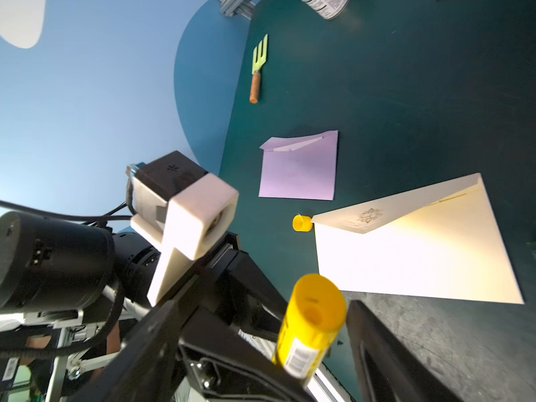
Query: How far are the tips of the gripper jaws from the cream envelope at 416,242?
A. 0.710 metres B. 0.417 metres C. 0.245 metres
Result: C. 0.245 metres
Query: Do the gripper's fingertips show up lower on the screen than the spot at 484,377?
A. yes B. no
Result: B. no
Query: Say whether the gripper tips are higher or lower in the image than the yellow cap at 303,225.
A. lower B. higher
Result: A. lower
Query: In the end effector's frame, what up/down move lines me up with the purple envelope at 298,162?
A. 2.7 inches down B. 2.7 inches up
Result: A. 2.7 inches down
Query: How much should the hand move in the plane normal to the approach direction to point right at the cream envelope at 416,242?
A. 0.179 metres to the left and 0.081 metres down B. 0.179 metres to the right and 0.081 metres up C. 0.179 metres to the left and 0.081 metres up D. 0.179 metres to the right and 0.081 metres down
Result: D. 0.179 metres to the right and 0.081 metres down
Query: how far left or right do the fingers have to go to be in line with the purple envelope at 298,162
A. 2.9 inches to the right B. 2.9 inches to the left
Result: A. 2.9 inches to the right
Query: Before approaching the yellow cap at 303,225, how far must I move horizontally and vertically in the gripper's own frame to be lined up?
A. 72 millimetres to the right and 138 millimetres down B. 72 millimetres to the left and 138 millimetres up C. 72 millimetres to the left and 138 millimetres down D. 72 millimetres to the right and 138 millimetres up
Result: A. 72 millimetres to the right and 138 millimetres down
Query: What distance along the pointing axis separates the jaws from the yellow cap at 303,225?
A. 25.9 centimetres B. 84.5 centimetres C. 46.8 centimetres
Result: A. 25.9 centimetres
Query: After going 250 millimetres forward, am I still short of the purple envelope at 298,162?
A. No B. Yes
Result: B. Yes
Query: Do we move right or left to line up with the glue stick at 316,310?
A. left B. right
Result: B. right
